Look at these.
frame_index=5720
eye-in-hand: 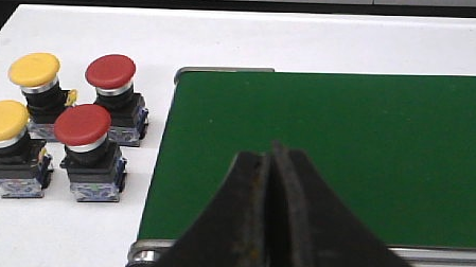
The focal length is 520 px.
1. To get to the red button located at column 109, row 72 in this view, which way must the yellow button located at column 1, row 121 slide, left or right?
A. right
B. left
A
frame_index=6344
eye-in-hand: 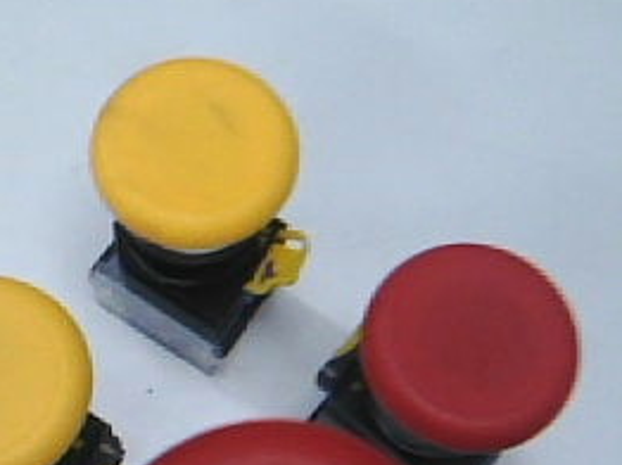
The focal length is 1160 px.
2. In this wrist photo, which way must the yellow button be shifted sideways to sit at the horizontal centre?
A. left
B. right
B
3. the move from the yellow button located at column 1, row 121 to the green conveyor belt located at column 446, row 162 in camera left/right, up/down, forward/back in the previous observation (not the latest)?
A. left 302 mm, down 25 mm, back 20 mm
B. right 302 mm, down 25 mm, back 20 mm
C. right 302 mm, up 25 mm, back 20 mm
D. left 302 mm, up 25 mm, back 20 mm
B
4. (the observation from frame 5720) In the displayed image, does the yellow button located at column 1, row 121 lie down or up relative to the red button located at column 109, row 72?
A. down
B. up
A
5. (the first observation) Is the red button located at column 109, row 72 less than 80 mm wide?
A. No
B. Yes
B
